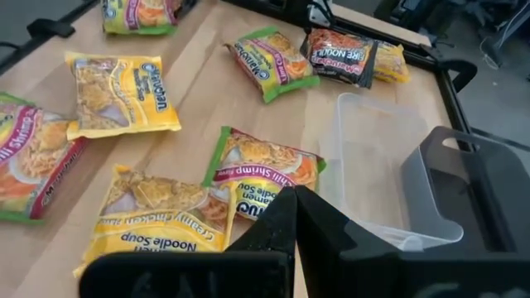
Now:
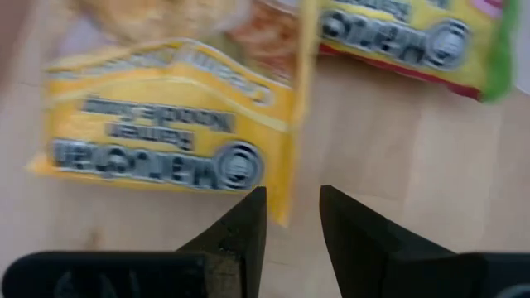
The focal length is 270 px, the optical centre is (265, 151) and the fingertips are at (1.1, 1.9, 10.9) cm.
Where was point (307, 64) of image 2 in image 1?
[231, 223]
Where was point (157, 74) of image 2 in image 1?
[162, 224]
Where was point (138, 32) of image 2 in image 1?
[156, 204]
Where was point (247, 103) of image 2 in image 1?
[203, 239]
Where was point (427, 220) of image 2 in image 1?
out of view
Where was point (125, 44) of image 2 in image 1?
[148, 209]
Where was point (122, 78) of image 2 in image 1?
[144, 225]
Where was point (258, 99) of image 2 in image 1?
[208, 238]
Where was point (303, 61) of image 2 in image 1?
[229, 222]
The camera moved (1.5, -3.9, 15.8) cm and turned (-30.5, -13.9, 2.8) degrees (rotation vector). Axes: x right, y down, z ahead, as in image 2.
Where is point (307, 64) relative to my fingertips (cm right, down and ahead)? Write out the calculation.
Same point in image 1: (231, 223)
Lens distortion: small, but the shift is too small to rely on once the turn is undone
Depth ≈ 11.8 cm
Right of the camera = (x − centre x) × depth ÷ focal length = (307 − 265) × 11.8 ÷ 270 = 1.8 cm
Down from the camera = (y − centre y) × depth ÷ focal length = (64 − 151) × 11.8 ÷ 270 = -3.8 cm
Offset = (right, down, depth) − fingertips = (1.8, -3.8, 11.8) − (1.1, 1.9, 10.9) = (0.7, -5.7, 0.9) cm
Between the fingers? no
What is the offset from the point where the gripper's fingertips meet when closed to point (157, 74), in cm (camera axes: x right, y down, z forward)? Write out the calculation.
Same point in image 1: (162, 224)
Lens distortion: small
With the camera's turn undone = (162, 224) rotated by (30.5, 13.9, -2.8) degrees = (233, 79)
Shift in x = 233 − 157 = 76 px
Pixels from centre = 233 − 265 = -32 px
Depth = (focal length × move right − pixels from centre × move ahead) ÷ shift = (270 × 1.5 − (-32) × 15.8) ÷ 76 = (405 − (-505.6)) ÷ 76 = 910.6 ÷ 76 = 12.0 cm
Right of the camera = (x − centre x) × depth ÷ focal length = (157 − 265) × 12.0 ÷ 270 = -4.8 cm
Down from the camera = (y − centre y) × depth ÷ focal length = (74 − 151) × 12.0 ÷ 270 = -3.4 cm
Offset = (right, down, depth) − fingertips = (-4.8, -3.4, 12.0) − (1.1, 1.9, 10.9) = (-5.9, -5.3, 1.1) cm
Between the fingers? no
